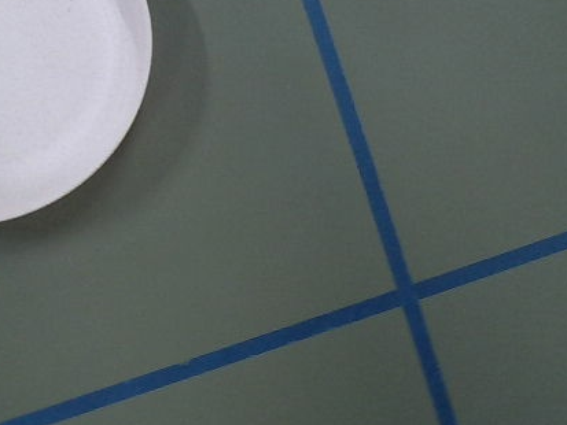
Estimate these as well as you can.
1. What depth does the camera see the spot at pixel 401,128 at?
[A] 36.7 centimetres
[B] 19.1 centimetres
[A] 36.7 centimetres
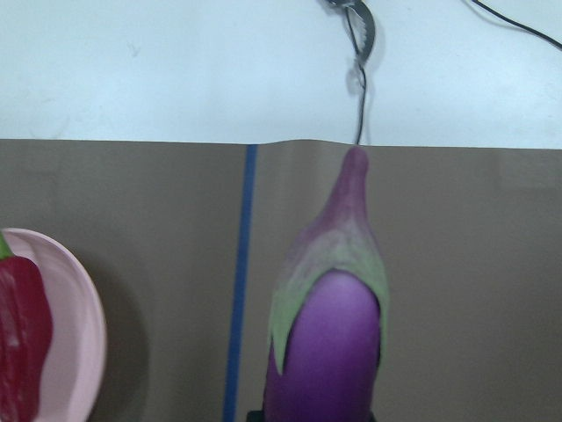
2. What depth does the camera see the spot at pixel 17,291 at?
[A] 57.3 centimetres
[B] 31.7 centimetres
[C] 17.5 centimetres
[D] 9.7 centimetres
[B] 31.7 centimetres
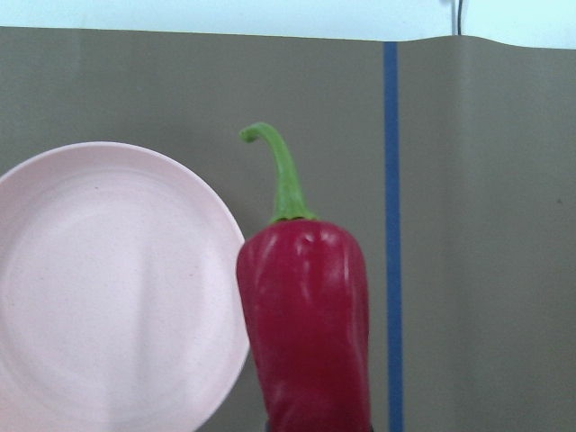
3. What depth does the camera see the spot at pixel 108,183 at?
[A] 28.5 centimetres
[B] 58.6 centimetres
[A] 28.5 centimetres
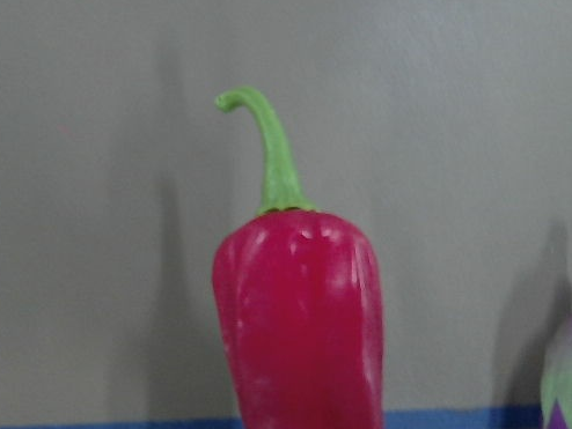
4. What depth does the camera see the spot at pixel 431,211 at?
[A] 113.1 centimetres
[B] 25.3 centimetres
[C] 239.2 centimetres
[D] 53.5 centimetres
[B] 25.3 centimetres
